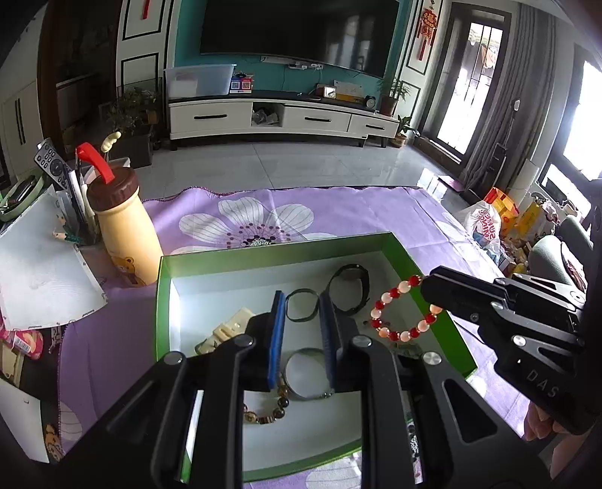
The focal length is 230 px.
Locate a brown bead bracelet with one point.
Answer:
[267,414]

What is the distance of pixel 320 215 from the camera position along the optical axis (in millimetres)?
412

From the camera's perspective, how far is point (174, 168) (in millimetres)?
1303

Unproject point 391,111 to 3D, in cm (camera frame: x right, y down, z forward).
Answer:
(93.3, -131.1, 199.5)

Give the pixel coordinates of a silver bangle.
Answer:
(305, 372)

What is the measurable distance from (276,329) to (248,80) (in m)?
1.808

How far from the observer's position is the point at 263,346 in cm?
7.9

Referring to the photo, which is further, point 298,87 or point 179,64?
point 298,87

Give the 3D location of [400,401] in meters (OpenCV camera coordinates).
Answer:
(0.028, 0.046, 0.049)

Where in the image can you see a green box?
[439,330]

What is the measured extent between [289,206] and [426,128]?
2913mm

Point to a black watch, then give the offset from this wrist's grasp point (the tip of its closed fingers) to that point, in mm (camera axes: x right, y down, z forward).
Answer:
[348, 286], offset (64, 29, 172)

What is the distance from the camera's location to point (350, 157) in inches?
71.07

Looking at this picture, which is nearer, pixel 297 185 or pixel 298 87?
pixel 297 185

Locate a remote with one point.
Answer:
[51,162]

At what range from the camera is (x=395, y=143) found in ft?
7.420

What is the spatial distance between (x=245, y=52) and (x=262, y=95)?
426mm

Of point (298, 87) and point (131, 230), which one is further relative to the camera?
point (298, 87)

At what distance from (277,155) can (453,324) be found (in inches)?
63.00

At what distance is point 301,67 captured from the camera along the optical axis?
1.567m

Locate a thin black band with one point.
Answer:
[301,305]

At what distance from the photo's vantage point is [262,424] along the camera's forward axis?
16.4cm

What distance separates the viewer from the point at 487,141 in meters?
1.512
